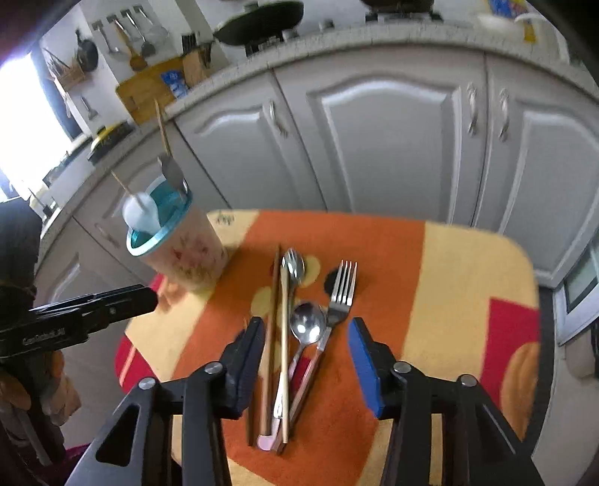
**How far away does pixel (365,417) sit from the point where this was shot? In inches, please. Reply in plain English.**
In this image, the depth of pixel (365,417) is roughly 6.4 inches.

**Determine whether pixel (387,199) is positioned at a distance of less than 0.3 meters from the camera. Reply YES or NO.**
NO.

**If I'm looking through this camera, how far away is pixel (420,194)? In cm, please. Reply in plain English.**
The distance from the camera to pixel (420,194) is 51.1 centimeters.

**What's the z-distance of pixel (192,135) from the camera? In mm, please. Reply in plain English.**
From where the picture was taken, pixel (192,135) is about 642 millimeters away.

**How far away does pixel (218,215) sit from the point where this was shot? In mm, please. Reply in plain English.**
Relative to the camera, pixel (218,215) sits at a depth of 436 millimeters.

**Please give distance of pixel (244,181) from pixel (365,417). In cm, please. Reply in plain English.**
Pixel (244,181) and pixel (365,417) sit about 77.8 centimeters from each other.

